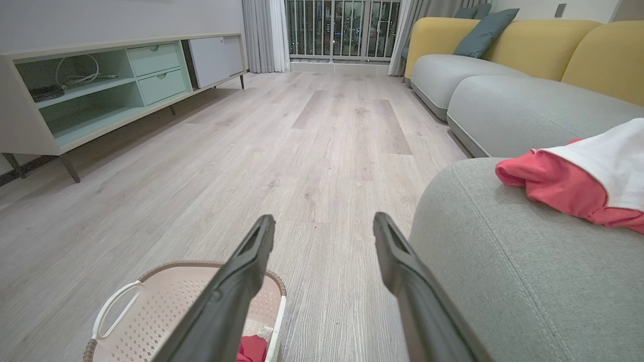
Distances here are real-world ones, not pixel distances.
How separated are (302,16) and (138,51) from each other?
3199 millimetres

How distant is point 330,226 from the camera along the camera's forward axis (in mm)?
864

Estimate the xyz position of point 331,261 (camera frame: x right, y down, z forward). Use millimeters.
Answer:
(30, 232, 735)

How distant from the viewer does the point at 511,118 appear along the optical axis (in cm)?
96.2

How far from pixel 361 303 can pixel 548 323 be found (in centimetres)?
44.4

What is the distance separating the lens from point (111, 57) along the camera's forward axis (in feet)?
4.185

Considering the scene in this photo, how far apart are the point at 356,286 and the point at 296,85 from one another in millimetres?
2854

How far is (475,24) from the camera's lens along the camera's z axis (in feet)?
8.301

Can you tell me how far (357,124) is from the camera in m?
1.818

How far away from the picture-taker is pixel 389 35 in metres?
3.892

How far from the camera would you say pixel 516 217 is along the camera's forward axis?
0.335 meters

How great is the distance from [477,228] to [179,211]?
3.112 feet

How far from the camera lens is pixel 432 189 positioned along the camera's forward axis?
521mm

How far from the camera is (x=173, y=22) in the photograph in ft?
6.878

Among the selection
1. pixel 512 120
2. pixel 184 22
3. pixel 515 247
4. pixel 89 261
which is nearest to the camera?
pixel 515 247

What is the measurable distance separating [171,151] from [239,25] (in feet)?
8.919

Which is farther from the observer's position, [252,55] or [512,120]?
[252,55]

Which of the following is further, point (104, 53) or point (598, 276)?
point (104, 53)

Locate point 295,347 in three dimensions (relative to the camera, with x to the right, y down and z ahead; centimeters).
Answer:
(-5.5, 35.3, 53.4)

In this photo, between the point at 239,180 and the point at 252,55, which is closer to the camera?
the point at 239,180

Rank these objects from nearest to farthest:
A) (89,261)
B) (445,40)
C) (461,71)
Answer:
(89,261)
(461,71)
(445,40)

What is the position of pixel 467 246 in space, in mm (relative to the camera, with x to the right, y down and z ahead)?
(210, 93, 359)

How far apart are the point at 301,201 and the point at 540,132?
85.3cm
